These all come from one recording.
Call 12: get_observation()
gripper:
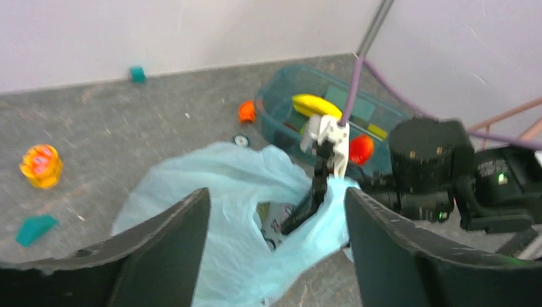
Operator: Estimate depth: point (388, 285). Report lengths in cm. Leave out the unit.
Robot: 9
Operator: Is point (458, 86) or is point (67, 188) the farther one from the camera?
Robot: point (458, 86)
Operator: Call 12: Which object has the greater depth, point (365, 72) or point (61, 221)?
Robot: point (365, 72)
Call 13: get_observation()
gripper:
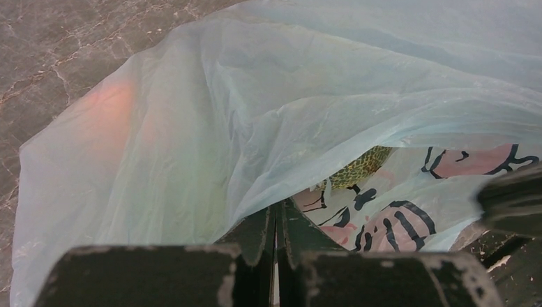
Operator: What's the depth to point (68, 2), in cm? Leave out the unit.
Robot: 32
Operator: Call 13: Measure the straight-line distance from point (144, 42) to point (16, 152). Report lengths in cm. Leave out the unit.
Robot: 16
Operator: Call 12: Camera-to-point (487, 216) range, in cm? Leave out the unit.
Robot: 28
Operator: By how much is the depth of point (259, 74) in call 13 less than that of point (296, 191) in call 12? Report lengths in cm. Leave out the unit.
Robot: 23
